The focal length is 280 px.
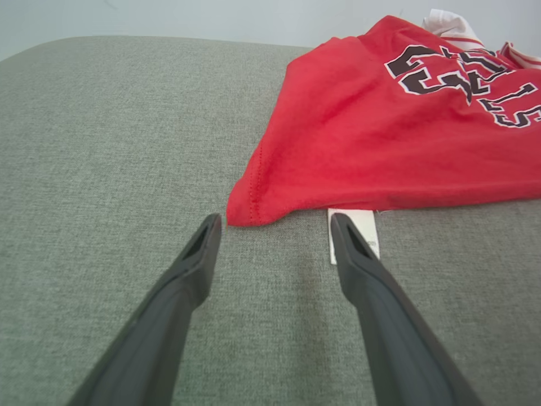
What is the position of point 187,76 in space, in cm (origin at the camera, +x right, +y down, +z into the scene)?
(-7.6, -11.5, 25.1)

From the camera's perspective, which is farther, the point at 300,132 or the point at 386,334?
the point at 300,132

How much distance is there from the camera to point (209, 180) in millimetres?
162

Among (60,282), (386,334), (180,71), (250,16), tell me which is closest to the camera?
(386,334)

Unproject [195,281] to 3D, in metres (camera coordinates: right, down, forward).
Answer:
(-0.022, 0.023, 0.080)

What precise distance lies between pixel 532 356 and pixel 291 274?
11.9 cm

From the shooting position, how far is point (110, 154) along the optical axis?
6.75 inches

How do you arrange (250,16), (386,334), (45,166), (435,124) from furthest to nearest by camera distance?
1. (250,16)
2. (435,124)
3. (45,166)
4. (386,334)

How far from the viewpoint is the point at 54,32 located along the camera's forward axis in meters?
0.502

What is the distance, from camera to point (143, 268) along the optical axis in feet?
0.417

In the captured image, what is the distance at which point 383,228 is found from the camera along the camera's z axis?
0.489 ft

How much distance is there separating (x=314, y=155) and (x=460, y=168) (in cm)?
10.0

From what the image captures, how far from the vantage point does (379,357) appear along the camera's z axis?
6.3 centimetres

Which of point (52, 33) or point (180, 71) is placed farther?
point (52, 33)

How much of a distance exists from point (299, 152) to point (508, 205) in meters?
0.138

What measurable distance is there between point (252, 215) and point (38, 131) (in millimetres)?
168

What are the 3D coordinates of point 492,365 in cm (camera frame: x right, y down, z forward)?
(10.0, 7.3, 11.3)

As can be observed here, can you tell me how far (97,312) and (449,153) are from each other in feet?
0.746

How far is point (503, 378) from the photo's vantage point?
0.110 m

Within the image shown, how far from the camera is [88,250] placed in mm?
131

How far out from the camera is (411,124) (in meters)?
0.204

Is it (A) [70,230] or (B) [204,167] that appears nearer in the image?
(A) [70,230]

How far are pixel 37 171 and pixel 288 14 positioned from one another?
500 millimetres
